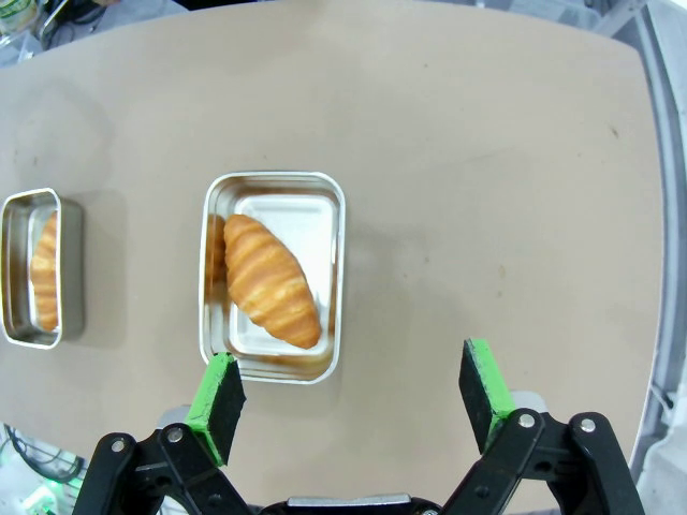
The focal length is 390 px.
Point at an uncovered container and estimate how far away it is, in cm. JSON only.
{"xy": [298, 204], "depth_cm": 38.4}
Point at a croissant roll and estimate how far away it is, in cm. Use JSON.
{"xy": [265, 279], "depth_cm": 34.7}
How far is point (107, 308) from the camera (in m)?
0.399
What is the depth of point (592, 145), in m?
0.371
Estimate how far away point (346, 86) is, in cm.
38.3
